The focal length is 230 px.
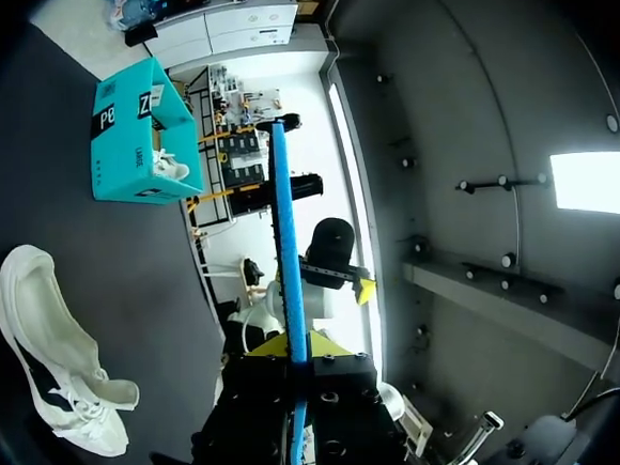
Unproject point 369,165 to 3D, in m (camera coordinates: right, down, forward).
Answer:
(0.872, -0.993, 3.141)

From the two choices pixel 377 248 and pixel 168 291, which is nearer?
pixel 168 291

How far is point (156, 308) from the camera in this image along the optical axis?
46.2 cm

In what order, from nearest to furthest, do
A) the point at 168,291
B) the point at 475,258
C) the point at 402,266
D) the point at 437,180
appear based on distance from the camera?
the point at 168,291, the point at 475,258, the point at 437,180, the point at 402,266

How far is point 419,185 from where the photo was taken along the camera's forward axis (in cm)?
291.6

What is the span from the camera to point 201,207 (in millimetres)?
2992

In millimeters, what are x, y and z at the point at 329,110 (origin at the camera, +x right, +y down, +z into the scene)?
(341, -2024, 3352)

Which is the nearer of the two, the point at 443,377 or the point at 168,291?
the point at 168,291

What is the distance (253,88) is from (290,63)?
70.7 cm

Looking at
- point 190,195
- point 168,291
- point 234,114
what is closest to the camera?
point 168,291

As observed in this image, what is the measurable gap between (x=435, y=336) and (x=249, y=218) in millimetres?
3461

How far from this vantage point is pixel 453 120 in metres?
1.941

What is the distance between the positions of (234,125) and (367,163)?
1.913m

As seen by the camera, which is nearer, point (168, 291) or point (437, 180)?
point (168, 291)

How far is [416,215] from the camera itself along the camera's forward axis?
3153 millimetres

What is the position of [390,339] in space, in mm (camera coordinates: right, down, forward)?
(1446, 1860, 3487)

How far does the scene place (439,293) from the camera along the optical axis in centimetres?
242.9

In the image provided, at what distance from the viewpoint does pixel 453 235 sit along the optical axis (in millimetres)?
2429

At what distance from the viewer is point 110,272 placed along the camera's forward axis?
30.9 cm

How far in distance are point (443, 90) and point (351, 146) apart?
154.7 centimetres

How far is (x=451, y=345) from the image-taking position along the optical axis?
8.425 ft

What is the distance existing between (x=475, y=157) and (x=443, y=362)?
303.8 cm

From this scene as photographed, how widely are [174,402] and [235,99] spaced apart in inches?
144.32
